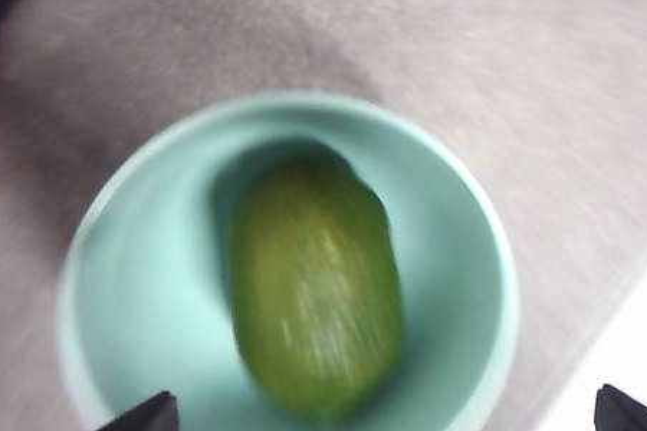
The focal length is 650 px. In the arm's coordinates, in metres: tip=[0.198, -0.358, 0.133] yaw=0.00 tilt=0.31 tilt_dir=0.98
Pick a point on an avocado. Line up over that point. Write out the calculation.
Avocado: at (315, 283)
Spot straight below the gripper: (353, 328)
Gap right in the picture ≈ -0.011 m
Gap up in the picture ≈ 0.014 m
Picture right, in the arm's axes = (cos(yaw), sin(yaw)) = (cos(0.00), sin(0.00)) = (1.000, 0.000)
Picture up, in the arm's axes = (-sin(yaw), cos(yaw)) = (0.000, 1.000)
Move = gap right × picture right + gap up × picture up = -0.011 × (1.000, 0.000) + 0.014 × (0.000, 1.000) = (-0.011, 0.014) m
New position = tip + move = (0.198, -0.358) + (-0.011, 0.014) = (0.187, -0.344) m
Distance to move = √((-0.011)² + 0.014²) = 0.018 m
Already lined up (within 0.02 m)? 0.018 < 0.02, so yes
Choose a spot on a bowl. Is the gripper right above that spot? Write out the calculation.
Bowl: at (143, 302)
Spot straight below the gripper: (353, 328)
Gap right in the picture ≈ -0.062 m
Gap up in the picture ≈ 0.005 m
Picture right, in the arm's axes = (cos(yaw), sin(yaw)) = (cos(0.00), sin(0.00)) = (1.000, 0.000)
Picture up, in the arm's axes = (-sin(yaw), cos(yaw)) = (0.000, 1.000)
Move = gap right × picture right + gap up × picture up = -0.062 × (1.000, 0.000) + 0.005 × (0.000, 1.000) = (-0.062, 0.005) m
New position = tip + move = (0.198, -0.358) + (-0.062, 0.005) = (0.136, -0.353) m
Distance to move = √((-0.062)² + 0.005²) = 0.062 m
Lined up (within 0.02 m)? 0.062 ≥ 0.02, so no
